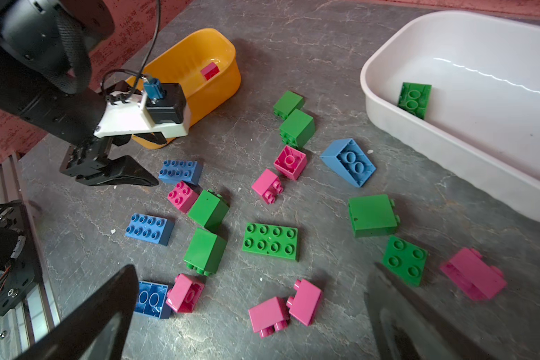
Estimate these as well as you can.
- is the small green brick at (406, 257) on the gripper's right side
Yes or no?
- Yes
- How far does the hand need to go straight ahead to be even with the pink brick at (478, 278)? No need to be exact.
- 6 cm from the fingertips.
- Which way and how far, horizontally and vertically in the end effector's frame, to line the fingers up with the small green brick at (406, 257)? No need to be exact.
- Shift 15 cm to the right and 10 cm down.
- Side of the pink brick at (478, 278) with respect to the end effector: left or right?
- Right, that's it.
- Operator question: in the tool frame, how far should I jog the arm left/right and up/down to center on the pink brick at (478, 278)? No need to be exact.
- In the gripper frame, pointing the fingers straight at the pink brick at (478, 278) calls for a shift of 19 cm to the right and 9 cm down.
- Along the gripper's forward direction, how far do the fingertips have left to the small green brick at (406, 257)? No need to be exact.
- Estimated 9 cm.
